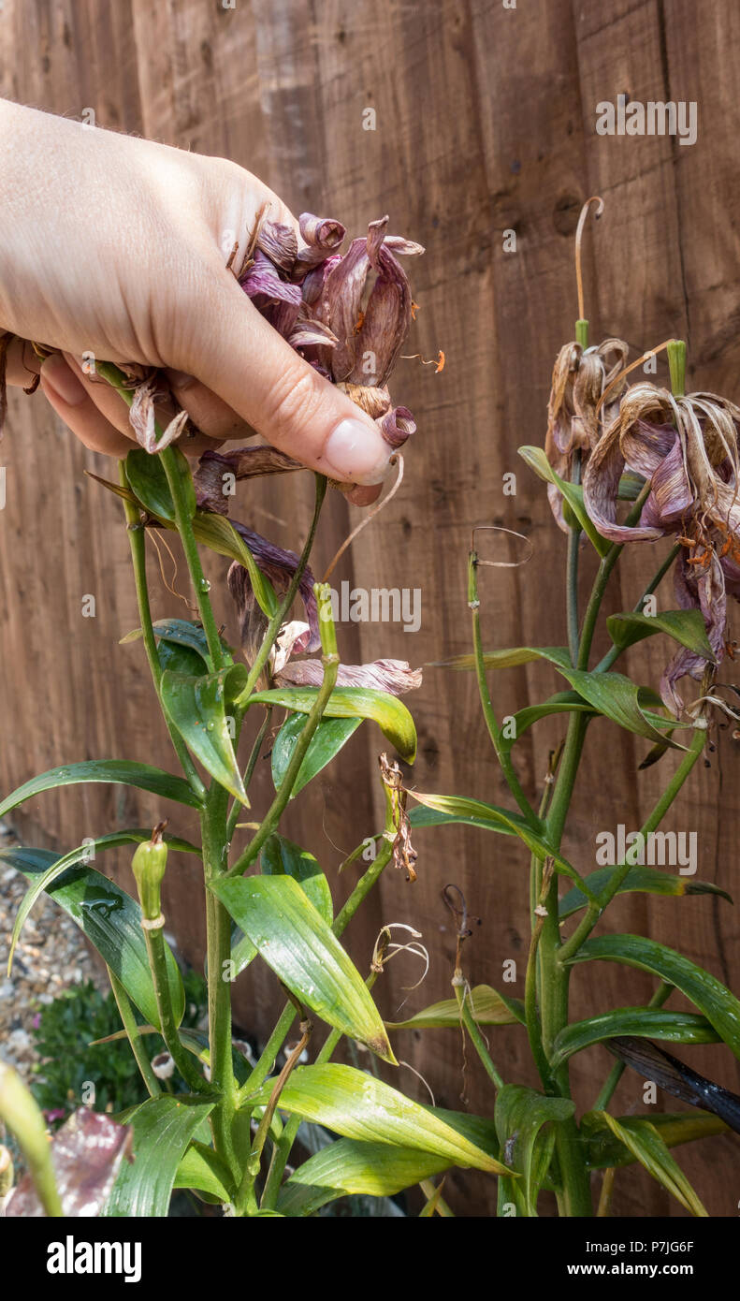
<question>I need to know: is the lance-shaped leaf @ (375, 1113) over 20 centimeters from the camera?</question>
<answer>Yes.</answer>
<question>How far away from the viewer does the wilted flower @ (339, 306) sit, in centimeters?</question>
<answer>38.8 centimeters.</answer>
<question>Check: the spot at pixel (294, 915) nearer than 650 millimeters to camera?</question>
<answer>Yes.</answer>
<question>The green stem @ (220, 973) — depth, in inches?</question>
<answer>16.5 inches.</answer>
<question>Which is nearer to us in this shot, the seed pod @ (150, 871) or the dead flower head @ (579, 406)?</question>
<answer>The seed pod.</answer>
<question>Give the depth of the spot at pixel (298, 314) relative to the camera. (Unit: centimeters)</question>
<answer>40.2 centimeters.</answer>
